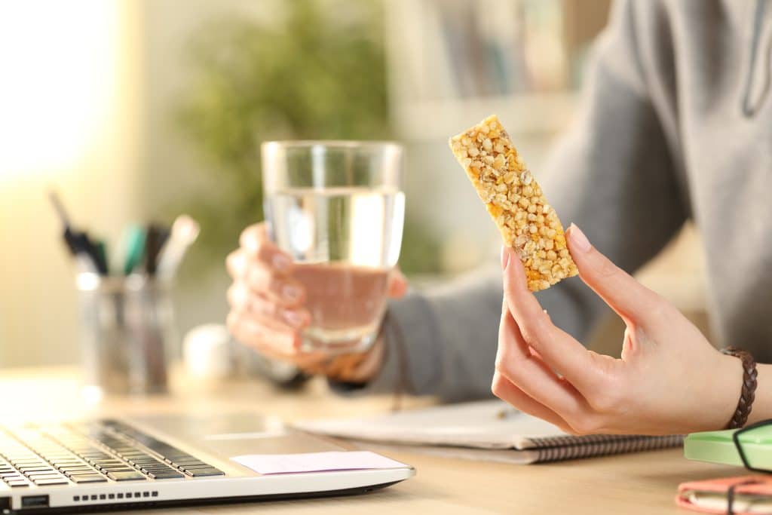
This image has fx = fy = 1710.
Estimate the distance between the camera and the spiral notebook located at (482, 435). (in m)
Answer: It's roughly 1.103 m from the lens.
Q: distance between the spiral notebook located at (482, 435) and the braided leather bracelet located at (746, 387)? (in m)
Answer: Estimated: 0.186 m.
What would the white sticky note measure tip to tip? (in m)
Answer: I'd guess 0.102 m.
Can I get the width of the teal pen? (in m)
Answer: roughly 0.017 m
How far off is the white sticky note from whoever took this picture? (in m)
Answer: 1.009 m.
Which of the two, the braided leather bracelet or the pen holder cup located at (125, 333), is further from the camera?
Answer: The pen holder cup sits farther back.
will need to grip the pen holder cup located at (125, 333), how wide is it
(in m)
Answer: Roughly 0.084 m.
